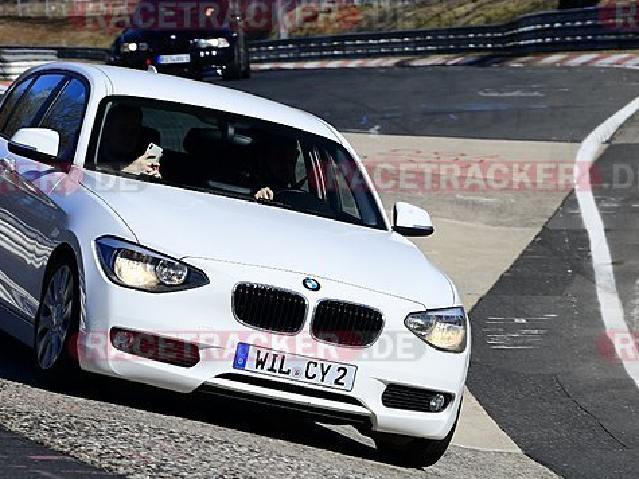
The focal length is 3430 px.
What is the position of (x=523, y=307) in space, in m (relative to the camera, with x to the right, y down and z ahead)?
(1.57, 0.52, 26.36)

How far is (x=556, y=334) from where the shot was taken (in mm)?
24662

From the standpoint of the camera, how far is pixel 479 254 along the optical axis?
30262mm

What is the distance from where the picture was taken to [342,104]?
53.1 m

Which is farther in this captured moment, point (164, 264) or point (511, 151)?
point (511, 151)

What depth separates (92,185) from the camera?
17.0 m

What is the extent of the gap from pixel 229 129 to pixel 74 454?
4.86 metres

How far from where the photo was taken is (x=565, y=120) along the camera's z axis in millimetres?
47111

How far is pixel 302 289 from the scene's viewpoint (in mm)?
15349

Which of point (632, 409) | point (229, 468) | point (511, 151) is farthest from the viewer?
point (511, 151)

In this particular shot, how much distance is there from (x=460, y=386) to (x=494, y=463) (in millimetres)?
1100

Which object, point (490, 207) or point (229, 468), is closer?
point (229, 468)

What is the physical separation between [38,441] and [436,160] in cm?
2579

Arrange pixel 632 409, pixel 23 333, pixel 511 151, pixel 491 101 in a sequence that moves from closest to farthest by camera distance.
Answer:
1. pixel 23 333
2. pixel 632 409
3. pixel 511 151
4. pixel 491 101

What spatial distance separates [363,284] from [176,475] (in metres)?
2.58

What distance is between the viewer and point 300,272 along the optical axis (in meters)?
15.5

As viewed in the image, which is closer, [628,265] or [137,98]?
[137,98]

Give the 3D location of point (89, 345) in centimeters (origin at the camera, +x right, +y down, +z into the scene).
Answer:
(-103, 47, 1535)

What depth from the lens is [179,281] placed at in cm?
1530

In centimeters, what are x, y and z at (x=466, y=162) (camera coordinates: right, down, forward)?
(168, -89, 3945)

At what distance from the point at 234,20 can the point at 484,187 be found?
22.0m

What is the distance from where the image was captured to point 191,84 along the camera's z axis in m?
19.5

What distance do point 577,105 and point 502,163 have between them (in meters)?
11.6
